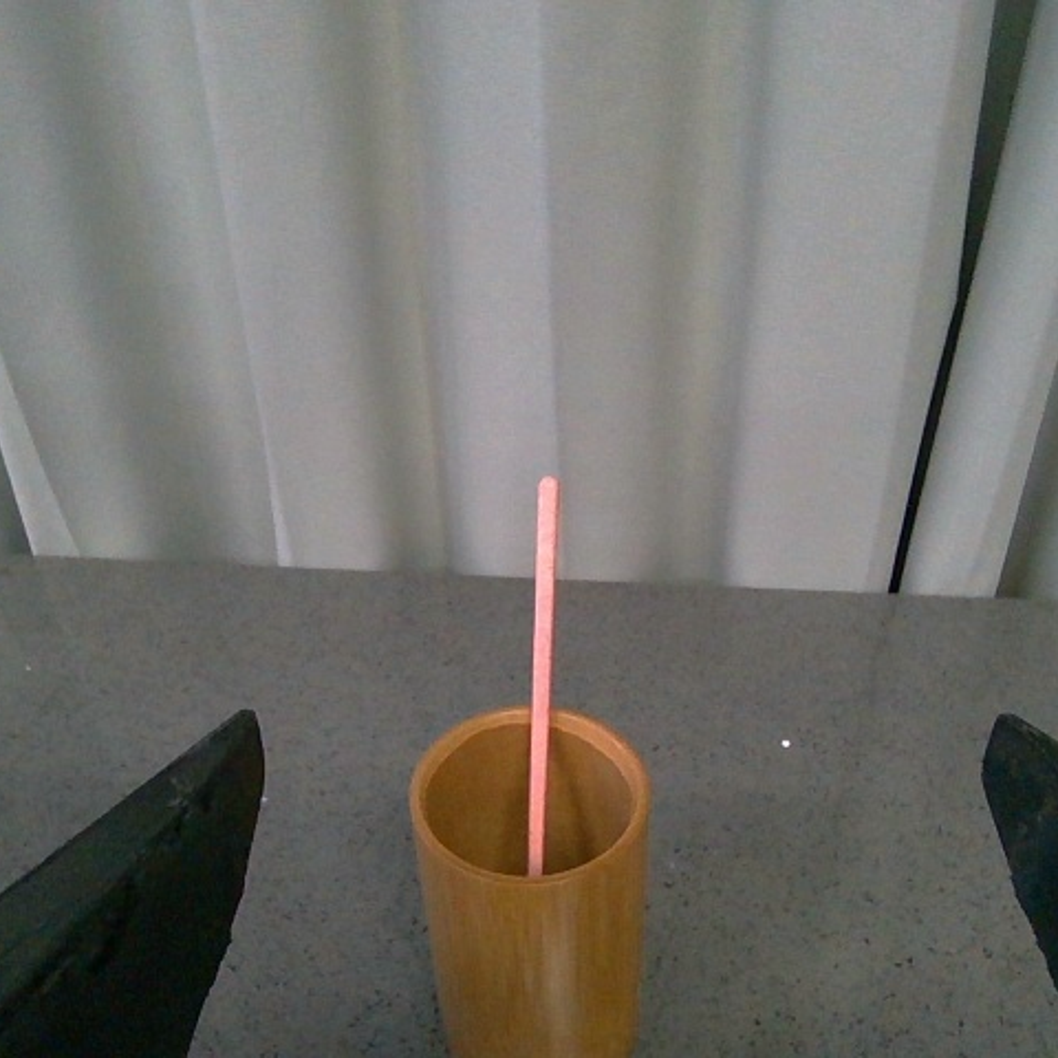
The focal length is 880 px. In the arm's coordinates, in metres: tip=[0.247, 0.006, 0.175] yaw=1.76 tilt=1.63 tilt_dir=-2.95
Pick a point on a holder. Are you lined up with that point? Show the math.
Holder: at (530, 937)
Spot straight below the gripper: below the picture
Offset right in the picture ≈ -0.015 m
Offset up in the picture ≈ 0.109 m
Picture right, in the arm's axes = (cos(yaw), sin(yaw)) = (cos(1.76), sin(1.76)) = (-0.188, 0.982)
Picture up, in the arm's axes = (-sin(yaw), cos(yaw)) = (-0.982, -0.188)
Move = offset right × picture right + offset up × picture up = -0.015 × (-0.188, 0.982) + 0.109 × (-0.982, -0.188) = (-0.104, -0.035) m
Target = tip + move = (0.247, 0.006) + (-0.104, -0.035) = (0.143, -0.029) m
Distance to move = √((-0.104)² + (-0.035)²) = 0.110 m
Lined up (within 0.02 m)? 0.110 ≥ 0.02, so no
